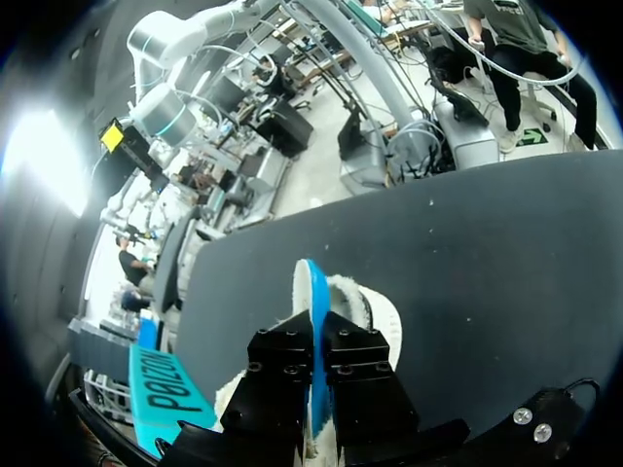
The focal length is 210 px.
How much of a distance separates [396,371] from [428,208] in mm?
148

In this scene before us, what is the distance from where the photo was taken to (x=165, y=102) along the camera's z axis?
26.7 centimetres

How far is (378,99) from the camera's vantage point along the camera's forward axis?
1609 millimetres

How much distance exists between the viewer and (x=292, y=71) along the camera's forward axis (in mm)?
2744

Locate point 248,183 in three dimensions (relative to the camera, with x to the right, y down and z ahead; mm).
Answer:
(-674, -549, 1901)

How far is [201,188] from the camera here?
10.482 feet

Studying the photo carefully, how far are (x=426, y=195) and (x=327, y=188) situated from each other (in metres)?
1.372

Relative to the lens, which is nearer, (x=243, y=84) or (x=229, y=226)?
(x=229, y=226)

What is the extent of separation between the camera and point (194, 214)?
1126 millimetres

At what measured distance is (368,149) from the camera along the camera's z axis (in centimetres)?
91.7

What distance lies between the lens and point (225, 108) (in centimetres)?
165.3

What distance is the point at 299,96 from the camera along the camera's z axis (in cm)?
311.0

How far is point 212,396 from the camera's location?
259 millimetres

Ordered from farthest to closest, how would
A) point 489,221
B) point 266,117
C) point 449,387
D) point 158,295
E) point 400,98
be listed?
point 266,117
point 158,295
point 400,98
point 489,221
point 449,387

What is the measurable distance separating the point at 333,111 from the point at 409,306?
2498 millimetres

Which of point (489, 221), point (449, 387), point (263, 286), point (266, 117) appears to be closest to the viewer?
point (449, 387)

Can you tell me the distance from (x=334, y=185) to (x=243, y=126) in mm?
1429

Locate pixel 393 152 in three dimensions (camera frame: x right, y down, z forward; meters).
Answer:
(0.341, -0.387, 0.815)

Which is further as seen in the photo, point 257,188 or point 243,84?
point 243,84

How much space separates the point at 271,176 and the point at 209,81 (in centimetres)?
411.8

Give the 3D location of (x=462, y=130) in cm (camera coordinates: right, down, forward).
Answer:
(60.7, -45.1, 60.9)

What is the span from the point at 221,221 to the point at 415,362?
3.018 m

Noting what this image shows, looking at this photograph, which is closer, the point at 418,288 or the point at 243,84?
the point at 418,288
